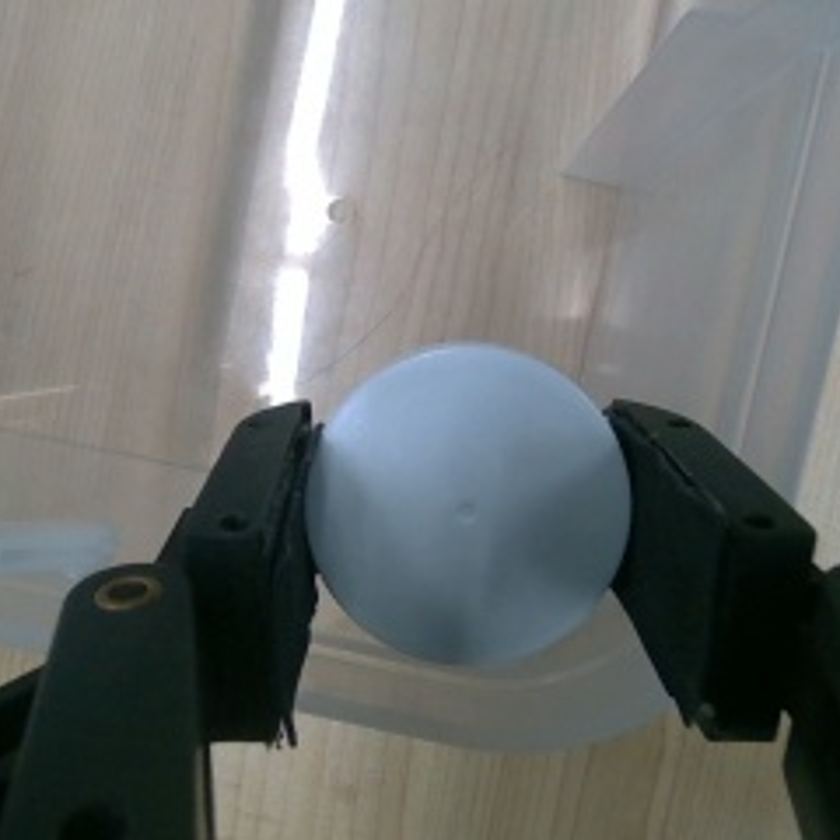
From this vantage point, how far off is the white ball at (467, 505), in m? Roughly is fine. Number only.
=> 0.09
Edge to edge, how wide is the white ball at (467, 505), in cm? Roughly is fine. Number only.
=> 4
